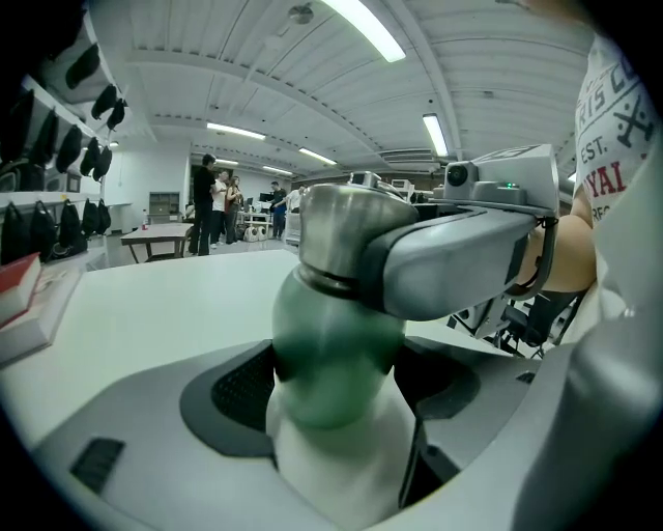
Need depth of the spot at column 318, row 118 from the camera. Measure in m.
~2.40 m
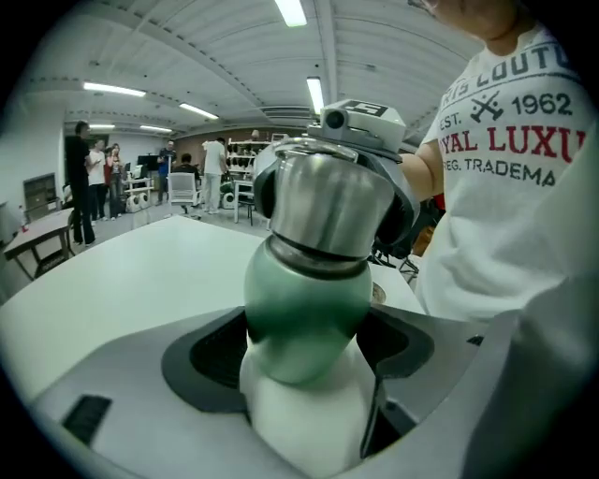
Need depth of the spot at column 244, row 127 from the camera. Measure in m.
~3.59 m
